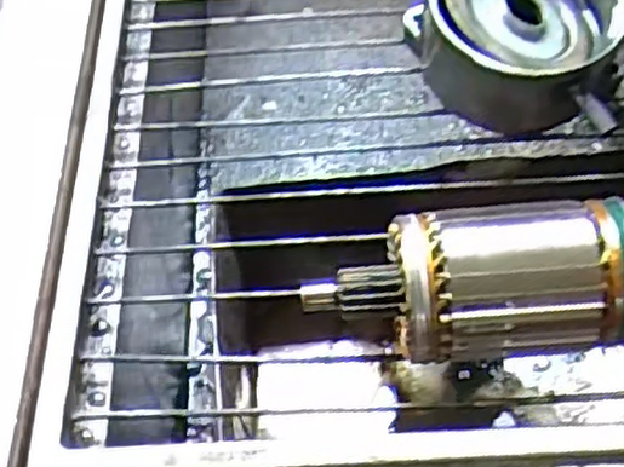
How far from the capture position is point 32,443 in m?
0.313

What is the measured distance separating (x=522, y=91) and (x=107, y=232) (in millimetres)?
203

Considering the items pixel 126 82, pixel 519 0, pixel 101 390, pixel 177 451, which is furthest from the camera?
pixel 126 82

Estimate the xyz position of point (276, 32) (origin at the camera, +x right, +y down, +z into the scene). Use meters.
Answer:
(-0.019, -0.111, 0.454)

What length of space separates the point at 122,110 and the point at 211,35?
66mm

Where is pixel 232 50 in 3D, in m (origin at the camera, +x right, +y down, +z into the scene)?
(-0.044, -0.101, 0.453)

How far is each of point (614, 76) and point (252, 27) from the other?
190mm

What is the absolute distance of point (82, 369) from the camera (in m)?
0.347

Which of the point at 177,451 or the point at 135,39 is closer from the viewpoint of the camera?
the point at 177,451

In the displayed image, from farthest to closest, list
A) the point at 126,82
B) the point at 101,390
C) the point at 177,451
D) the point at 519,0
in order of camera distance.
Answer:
the point at 126,82, the point at 519,0, the point at 101,390, the point at 177,451

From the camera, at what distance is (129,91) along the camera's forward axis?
0.430 metres

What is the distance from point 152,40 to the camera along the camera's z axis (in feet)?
1.502

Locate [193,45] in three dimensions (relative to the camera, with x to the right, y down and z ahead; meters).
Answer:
(-0.066, -0.104, 0.457)

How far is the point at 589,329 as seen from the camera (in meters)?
0.309

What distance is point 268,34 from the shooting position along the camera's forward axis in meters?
0.457

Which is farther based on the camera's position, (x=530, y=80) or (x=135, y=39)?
(x=135, y=39)

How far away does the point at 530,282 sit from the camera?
29.7 cm

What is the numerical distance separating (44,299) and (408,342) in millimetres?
155

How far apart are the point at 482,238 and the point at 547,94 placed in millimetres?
94

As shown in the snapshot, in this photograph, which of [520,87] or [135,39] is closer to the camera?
[520,87]

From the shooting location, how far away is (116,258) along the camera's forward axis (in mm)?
381

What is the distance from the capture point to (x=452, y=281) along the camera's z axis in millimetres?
299

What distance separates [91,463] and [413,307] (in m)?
0.134
